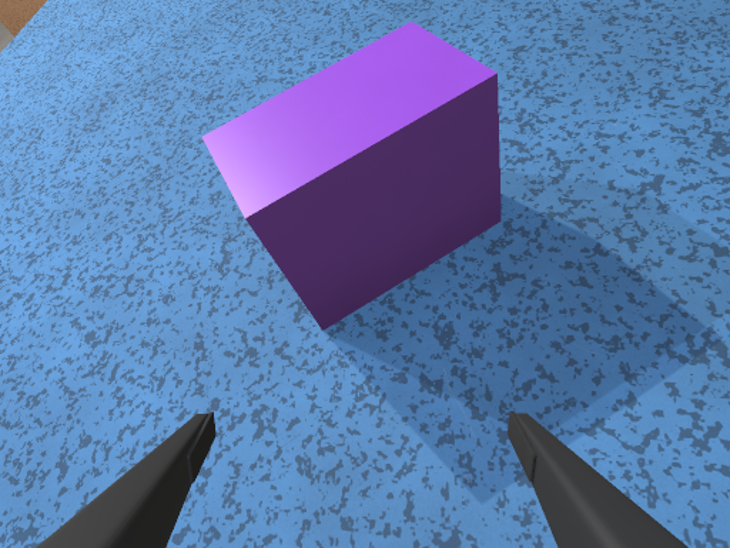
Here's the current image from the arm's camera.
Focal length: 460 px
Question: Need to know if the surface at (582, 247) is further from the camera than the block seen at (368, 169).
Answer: Yep

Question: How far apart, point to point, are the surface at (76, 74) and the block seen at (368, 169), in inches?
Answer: Approximately 17.4 inches

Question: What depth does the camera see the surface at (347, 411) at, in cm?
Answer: Approximately 18.9 centimeters

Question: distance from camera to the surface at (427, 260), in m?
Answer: Approximately 0.216 meters

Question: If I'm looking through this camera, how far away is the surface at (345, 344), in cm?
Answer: Approximately 20.7 centimeters

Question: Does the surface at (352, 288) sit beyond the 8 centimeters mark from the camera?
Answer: Yep

